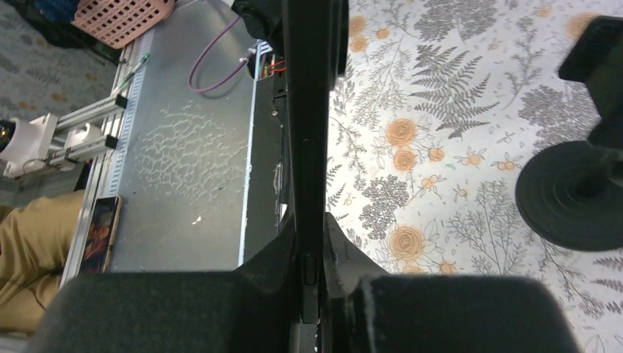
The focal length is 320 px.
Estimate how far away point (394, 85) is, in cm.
45.3
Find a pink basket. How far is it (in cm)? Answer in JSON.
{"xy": [115, 20], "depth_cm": 77.5}
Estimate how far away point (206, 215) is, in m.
0.531
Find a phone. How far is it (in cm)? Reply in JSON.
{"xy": [104, 218], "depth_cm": 63.4}
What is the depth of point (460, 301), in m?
0.032
